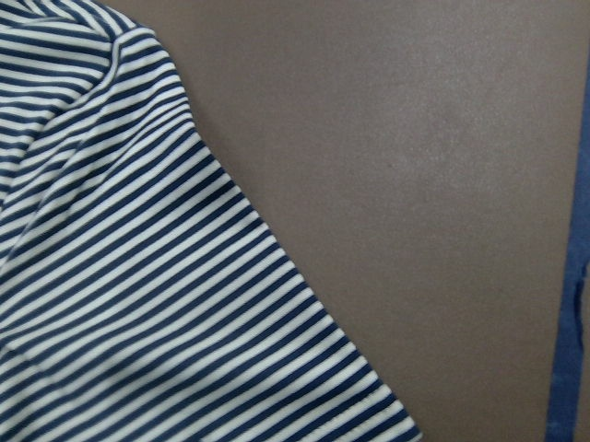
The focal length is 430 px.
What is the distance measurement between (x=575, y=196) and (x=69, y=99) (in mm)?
207

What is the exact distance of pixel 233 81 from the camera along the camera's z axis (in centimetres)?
18.0

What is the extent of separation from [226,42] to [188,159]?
0.06 m

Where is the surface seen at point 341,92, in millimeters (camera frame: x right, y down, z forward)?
(19, -53, 176)

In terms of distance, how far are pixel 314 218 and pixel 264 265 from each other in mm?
27

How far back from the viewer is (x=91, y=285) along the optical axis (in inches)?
6.50

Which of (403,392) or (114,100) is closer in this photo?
(403,392)

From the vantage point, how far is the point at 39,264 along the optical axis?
0.545ft

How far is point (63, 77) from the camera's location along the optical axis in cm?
18.2

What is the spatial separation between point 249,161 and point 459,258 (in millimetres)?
90

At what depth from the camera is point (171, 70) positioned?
18.0 cm

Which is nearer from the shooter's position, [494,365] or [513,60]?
[494,365]

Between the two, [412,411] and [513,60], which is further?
[513,60]

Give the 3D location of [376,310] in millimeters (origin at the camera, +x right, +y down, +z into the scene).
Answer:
(30, 34, 158)

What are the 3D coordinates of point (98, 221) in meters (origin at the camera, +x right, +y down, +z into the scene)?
(-0.079, 0.001, 0.169)

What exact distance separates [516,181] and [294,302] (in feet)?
0.32

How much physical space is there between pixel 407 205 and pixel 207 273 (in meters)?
0.08

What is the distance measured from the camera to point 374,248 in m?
0.16

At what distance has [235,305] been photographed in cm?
16.1

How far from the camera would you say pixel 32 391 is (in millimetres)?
158

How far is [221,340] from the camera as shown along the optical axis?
159mm
